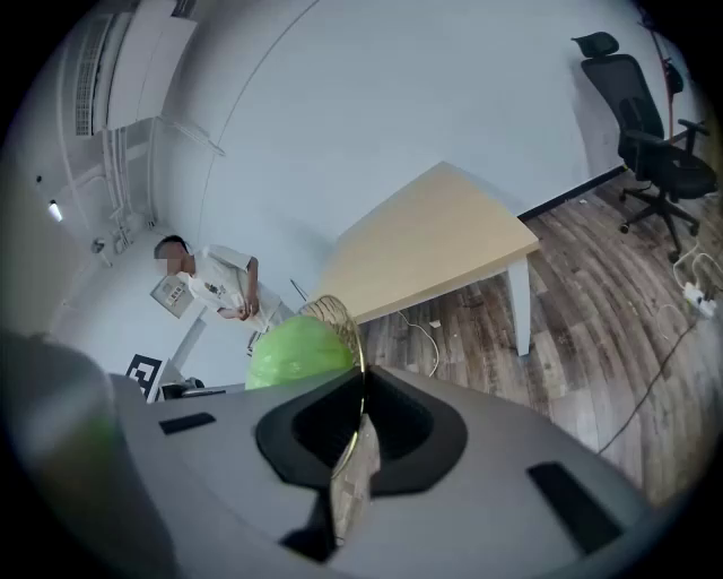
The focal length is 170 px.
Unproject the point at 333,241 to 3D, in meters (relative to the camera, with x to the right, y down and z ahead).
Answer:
(-0.270, -0.422, 1.531)

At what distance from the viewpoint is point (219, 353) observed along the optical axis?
1.997 meters

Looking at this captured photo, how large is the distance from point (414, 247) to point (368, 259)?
0.233 m

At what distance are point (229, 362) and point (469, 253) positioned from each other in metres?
3.052

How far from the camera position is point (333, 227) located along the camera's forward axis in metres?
1.423

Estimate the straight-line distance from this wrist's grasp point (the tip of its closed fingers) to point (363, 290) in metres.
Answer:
0.491

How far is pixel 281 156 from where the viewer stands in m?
1.028

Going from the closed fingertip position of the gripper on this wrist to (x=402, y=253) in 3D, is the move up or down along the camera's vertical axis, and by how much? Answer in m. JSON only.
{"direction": "up", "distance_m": 0.165}

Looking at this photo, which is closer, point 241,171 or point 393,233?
point 393,233

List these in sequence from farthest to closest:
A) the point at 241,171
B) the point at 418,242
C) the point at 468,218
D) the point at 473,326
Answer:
the point at 241,171 → the point at 473,326 → the point at 418,242 → the point at 468,218

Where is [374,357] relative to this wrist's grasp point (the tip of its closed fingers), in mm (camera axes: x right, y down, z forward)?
(97, 508, 1183)

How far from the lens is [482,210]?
391 millimetres

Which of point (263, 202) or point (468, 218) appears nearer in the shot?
point (468, 218)

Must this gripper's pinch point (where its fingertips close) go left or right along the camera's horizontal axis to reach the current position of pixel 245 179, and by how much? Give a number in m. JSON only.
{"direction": "left", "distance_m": 1.027}

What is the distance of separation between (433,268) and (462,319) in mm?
769

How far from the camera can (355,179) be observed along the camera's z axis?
43.36 inches

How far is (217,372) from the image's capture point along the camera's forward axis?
6.354 feet

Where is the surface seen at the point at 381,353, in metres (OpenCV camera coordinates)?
(0.142, 0.516, 1.272)

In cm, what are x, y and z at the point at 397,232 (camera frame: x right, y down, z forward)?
(14.4, -23.2, 69.4)

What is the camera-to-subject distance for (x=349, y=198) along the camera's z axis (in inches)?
47.73

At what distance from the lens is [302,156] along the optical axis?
1.021 metres

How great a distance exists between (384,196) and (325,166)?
1.565 feet

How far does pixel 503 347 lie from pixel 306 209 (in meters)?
1.676

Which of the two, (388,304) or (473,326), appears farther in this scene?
(473,326)

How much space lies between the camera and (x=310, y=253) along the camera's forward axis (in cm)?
169.0

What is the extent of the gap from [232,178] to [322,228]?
1003mm

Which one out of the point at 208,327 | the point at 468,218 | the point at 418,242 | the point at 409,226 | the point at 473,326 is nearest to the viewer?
the point at 468,218
